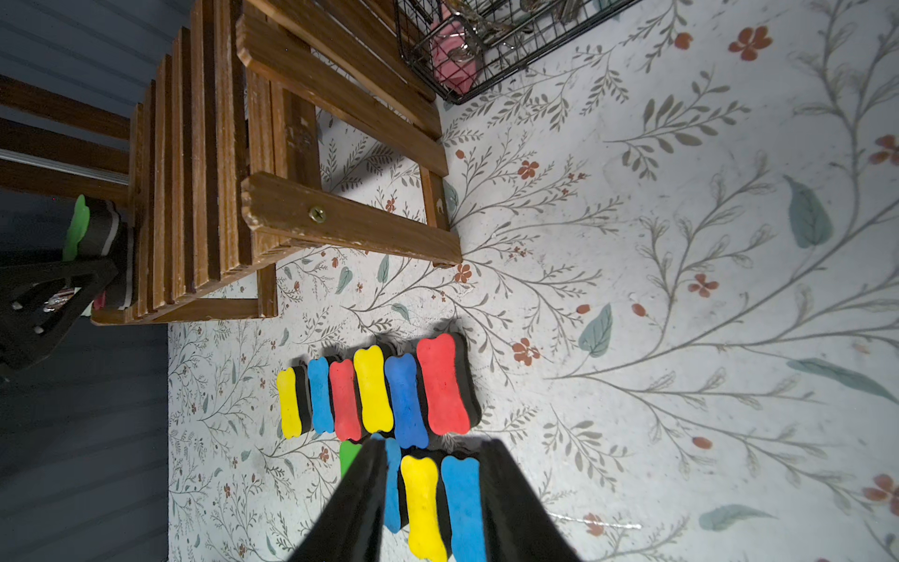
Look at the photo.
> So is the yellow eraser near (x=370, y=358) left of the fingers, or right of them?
Left.
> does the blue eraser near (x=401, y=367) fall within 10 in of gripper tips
Yes.
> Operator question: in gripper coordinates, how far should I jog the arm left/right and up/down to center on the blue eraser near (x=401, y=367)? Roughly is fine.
Left by 1 in, down by 4 in.
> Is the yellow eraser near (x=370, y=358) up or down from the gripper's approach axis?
Down.
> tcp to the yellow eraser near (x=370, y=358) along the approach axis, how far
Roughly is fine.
7 in.
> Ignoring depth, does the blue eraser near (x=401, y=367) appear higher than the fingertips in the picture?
Yes.
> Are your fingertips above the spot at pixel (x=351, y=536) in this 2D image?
Yes.
